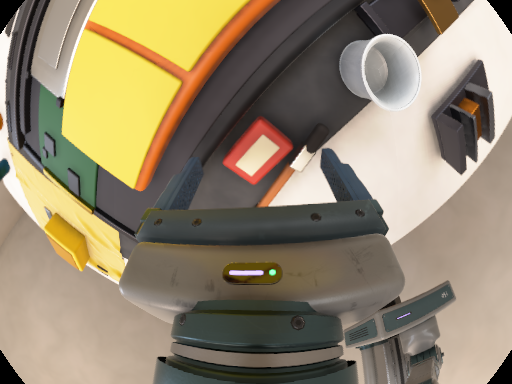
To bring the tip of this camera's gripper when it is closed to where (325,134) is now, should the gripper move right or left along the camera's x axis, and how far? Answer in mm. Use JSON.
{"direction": "right", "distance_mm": 63}

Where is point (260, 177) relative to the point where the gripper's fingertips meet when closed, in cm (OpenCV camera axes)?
(0.1, 1.3, 3.5)

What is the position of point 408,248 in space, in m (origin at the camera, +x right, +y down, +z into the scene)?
(1.158, 0.429, 0.983)

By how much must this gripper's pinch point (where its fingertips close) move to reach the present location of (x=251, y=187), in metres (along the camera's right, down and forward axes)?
(-0.010, 0.023, 0.066)

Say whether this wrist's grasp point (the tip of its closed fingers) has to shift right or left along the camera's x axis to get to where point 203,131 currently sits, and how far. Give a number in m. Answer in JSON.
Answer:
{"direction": "left", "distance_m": 0.053}

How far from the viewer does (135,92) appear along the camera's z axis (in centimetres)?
10.5

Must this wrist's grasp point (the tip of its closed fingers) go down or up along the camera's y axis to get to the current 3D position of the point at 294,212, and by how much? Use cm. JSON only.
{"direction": "down", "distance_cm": 3.7}

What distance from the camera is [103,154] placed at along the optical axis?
13.8 centimetres

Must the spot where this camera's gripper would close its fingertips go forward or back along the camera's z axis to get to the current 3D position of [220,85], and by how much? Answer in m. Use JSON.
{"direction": "back", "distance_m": 0.029}

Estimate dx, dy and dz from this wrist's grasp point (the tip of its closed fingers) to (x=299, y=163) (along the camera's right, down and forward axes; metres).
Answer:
(0.041, -0.001, 0.021)

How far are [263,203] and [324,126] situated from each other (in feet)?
0.394

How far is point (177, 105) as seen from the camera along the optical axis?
12.0cm

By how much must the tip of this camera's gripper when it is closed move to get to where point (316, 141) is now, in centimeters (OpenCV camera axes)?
(5.5, -2.1, 0.4)

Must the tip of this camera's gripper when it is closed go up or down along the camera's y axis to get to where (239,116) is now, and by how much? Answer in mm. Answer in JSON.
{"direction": "up", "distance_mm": 41}

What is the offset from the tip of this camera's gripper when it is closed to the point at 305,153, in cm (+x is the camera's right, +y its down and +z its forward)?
(4.6, -1.0, 1.4)

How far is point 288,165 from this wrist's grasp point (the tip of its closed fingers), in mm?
48

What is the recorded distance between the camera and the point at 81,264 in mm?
370

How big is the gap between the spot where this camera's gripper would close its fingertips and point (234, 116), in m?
0.047

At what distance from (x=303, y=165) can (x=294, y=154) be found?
1.5cm
